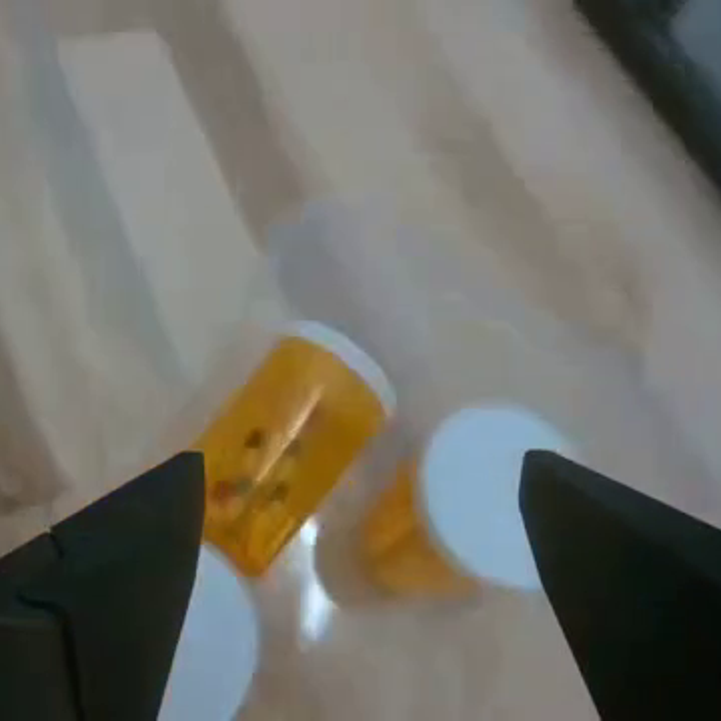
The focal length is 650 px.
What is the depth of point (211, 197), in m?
0.257
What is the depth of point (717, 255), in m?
0.289
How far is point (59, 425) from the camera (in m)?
0.213
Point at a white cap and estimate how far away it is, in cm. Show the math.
Location: (485, 439)
Edges: (469, 571), (508, 406)
Size in pixels = √((508 - 469)² + (571 - 406)²) = 170 px
True size ≈ 4.2 cm
Depth = focal length × true size / size in pixels = 650 × 4.2 / 170 = 16.1 cm
